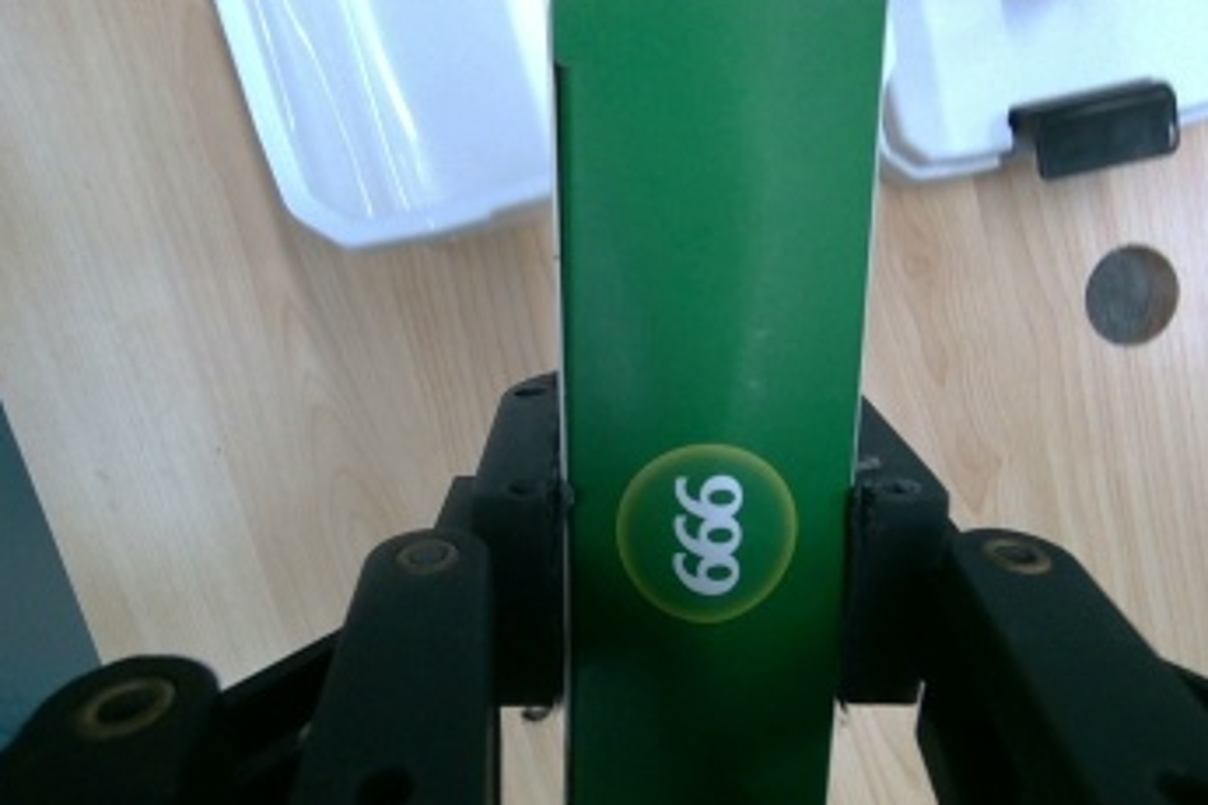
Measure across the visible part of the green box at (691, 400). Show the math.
Real size ≈ 2.8 cm
Endpoints: (565, 400), (856, 400)
Size in pixels = 856 − 565 = 291 px
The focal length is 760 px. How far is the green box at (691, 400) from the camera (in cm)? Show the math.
Depth = focal length × real size ÷ size in pixels = 760 × 2.8 ÷ 291 = 7.3 cm
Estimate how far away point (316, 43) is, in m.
0.32
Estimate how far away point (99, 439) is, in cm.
32.6
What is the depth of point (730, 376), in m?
0.07
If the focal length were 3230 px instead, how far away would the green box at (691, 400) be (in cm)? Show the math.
Depth = focal length × real size ÷ size in pixels = 3230 × 2.8 ÷ 291 = 31.1 cm
